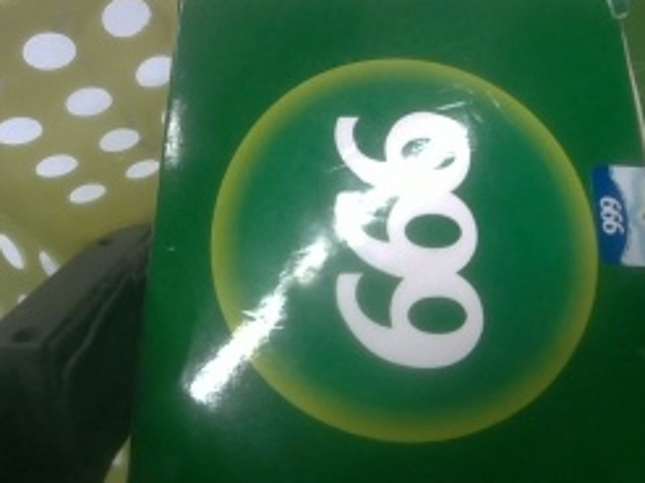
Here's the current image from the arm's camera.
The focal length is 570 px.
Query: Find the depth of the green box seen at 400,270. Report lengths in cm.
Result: 6.9 centimeters
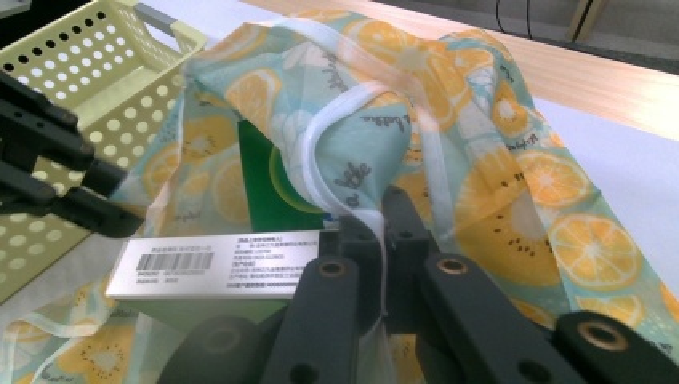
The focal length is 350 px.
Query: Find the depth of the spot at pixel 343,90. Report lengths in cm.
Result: 12.1 centimeters
